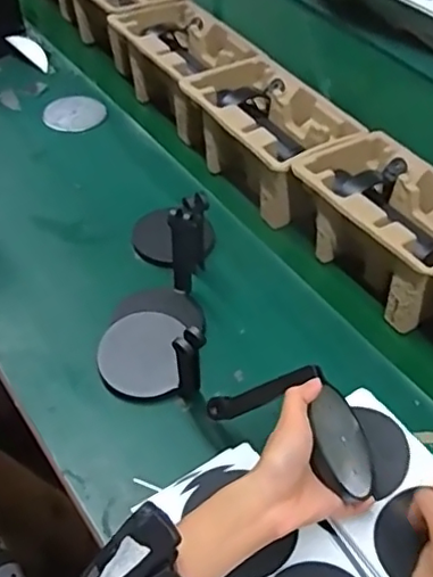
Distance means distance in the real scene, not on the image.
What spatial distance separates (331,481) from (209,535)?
0.11m

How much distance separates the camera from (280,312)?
2.328ft

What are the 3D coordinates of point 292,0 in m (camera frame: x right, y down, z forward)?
(0.169, -0.624, 1.451)

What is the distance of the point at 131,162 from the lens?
0.91 meters

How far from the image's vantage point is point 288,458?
0.43 metres

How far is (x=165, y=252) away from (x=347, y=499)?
394 millimetres

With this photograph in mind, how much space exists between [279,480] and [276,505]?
1.8 cm

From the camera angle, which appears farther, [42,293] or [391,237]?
[42,293]

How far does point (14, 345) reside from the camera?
726 mm

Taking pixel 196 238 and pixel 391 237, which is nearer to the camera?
pixel 391 237

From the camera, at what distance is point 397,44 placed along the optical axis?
1.27m

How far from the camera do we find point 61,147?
0.94 meters

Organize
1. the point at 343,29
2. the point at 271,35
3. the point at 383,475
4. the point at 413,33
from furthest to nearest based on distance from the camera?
1. the point at 271,35
2. the point at 343,29
3. the point at 413,33
4. the point at 383,475

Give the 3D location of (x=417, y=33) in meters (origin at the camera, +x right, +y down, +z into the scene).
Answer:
(0.376, -0.470, 1.217)

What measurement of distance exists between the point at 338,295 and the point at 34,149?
47.8 cm

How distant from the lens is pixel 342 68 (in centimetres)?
143.0

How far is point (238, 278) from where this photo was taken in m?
0.76

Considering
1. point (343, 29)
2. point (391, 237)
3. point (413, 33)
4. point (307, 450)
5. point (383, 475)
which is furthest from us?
point (343, 29)

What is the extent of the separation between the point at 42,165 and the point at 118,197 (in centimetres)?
13.3

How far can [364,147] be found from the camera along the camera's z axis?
792mm

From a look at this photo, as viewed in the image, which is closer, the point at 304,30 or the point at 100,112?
the point at 100,112

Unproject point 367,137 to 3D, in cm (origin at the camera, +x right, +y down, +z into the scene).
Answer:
(18.5, -18.3, 79.0)

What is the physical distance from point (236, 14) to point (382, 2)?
0.45m
